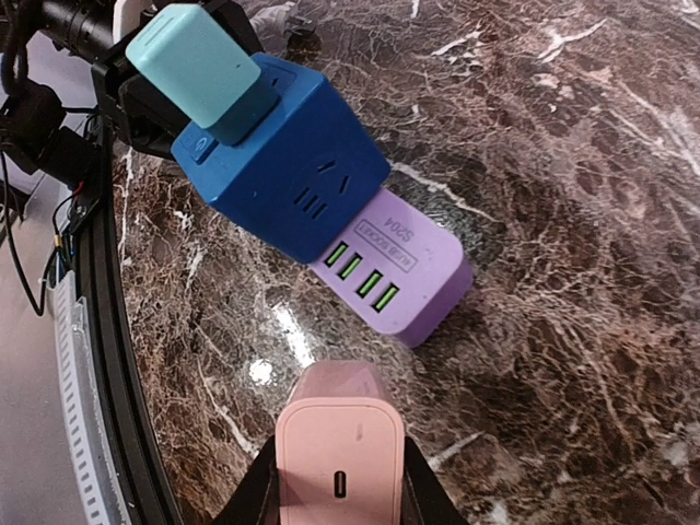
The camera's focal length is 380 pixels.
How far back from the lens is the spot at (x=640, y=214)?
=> 5.3 inches
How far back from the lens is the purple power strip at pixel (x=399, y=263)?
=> 5.8 inches
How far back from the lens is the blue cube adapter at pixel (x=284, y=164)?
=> 4.8 inches
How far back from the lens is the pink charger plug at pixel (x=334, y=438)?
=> 2.9 inches
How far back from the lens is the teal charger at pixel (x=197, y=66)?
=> 3.6 inches
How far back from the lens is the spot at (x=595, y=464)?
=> 4.4 inches
